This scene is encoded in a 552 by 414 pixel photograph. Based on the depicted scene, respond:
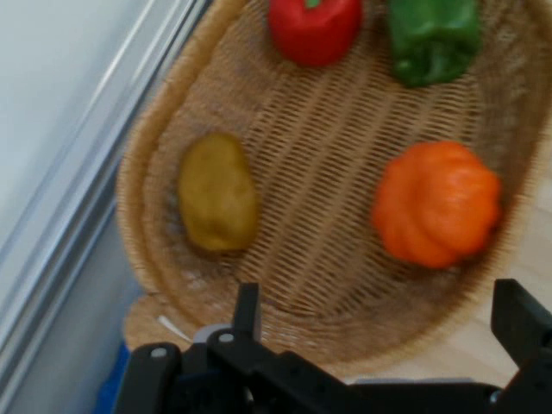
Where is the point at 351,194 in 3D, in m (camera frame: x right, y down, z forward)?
(0.058, -0.009, 0.402)

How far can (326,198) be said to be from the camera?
40.4 cm

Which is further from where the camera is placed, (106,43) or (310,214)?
(106,43)

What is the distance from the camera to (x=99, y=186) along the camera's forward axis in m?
0.498

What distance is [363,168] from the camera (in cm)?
40.9

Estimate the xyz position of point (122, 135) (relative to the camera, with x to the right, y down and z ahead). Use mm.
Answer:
(-149, -69, 509)

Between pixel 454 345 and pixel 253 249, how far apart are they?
0.515 feet

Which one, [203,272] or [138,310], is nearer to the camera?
[138,310]

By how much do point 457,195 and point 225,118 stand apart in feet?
0.678

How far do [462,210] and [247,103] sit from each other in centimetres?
21.0

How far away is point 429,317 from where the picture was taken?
0.315 meters

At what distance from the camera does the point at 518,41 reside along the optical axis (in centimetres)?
38.9

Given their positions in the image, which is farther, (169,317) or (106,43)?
(106,43)

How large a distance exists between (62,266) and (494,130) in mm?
385

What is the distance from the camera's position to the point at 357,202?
15.69 inches

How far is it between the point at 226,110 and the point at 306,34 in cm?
9.1

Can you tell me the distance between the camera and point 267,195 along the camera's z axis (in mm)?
416

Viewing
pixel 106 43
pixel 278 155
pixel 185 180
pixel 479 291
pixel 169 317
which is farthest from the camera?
pixel 106 43

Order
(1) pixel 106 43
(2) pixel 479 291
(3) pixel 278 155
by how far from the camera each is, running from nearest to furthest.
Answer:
1. (2) pixel 479 291
2. (3) pixel 278 155
3. (1) pixel 106 43

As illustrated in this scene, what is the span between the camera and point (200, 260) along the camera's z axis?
39.8cm

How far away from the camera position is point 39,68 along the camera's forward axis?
518 mm

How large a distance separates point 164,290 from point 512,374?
23.1 centimetres

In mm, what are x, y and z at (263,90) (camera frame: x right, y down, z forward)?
(-11, -100, 450)
